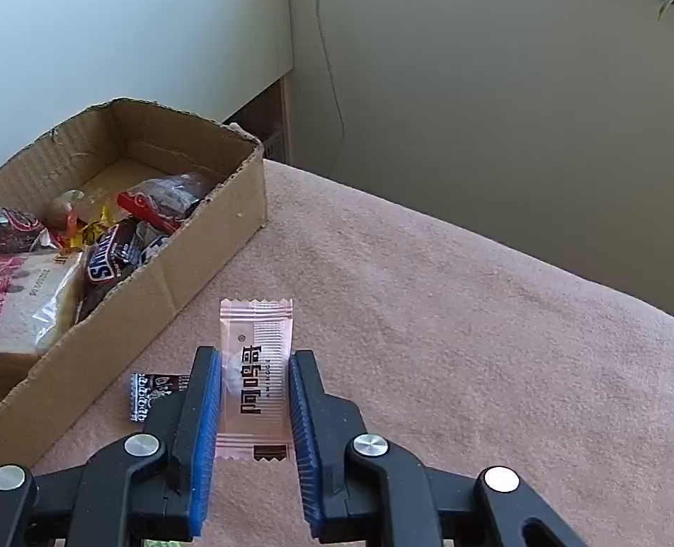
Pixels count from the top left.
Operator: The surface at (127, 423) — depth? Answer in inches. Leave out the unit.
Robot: 7.9
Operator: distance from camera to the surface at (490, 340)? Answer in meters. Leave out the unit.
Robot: 0.247
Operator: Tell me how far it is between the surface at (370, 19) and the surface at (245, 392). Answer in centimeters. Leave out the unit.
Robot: 63.6
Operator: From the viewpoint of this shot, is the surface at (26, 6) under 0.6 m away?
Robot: yep
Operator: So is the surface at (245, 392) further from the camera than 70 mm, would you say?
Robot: yep
